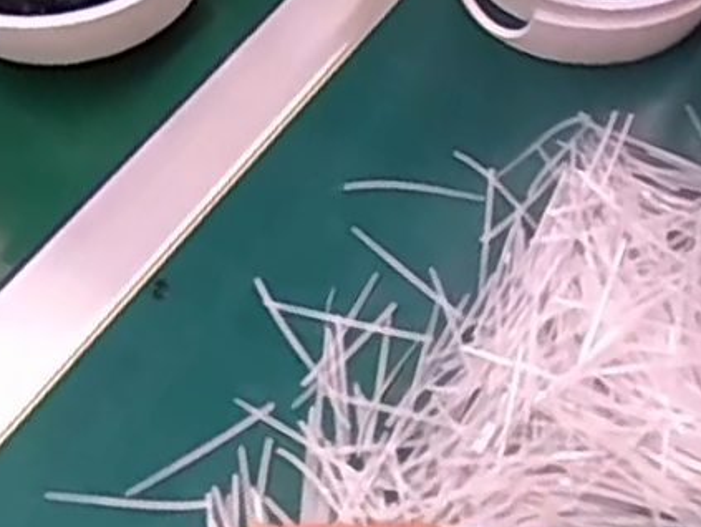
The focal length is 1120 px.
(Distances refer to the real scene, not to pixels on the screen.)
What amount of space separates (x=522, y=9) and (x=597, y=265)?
0.382 feet

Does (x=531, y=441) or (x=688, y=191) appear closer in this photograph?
(x=531, y=441)

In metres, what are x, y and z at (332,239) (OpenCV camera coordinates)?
(-0.006, -0.008, 0.393)

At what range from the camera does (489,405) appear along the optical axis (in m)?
0.347

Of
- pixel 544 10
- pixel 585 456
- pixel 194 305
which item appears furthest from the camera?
pixel 544 10

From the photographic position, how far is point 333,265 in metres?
0.385

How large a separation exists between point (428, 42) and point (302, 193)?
10.2 cm

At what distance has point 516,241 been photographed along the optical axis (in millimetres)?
390

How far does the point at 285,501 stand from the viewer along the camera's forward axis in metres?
0.336

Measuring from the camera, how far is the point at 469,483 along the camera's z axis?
1.091ft

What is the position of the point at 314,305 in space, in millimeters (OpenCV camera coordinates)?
(-12, 14, 376)

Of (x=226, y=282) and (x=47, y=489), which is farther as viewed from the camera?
(x=226, y=282)

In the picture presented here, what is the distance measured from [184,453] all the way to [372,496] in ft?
0.198

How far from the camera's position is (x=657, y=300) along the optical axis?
1.202 ft

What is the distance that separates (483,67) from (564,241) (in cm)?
9.8

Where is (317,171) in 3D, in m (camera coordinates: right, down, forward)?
(-0.012, -0.034, 0.416)

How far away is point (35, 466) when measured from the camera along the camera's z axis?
0.345 metres

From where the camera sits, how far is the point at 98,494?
1.119 ft

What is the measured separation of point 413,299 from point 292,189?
65mm

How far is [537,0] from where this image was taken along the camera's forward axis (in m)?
0.421

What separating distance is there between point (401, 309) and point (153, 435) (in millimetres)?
90

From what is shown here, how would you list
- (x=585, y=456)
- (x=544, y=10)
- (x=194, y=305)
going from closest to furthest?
(x=585, y=456) < (x=194, y=305) < (x=544, y=10)

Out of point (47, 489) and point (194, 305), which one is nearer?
point (47, 489)
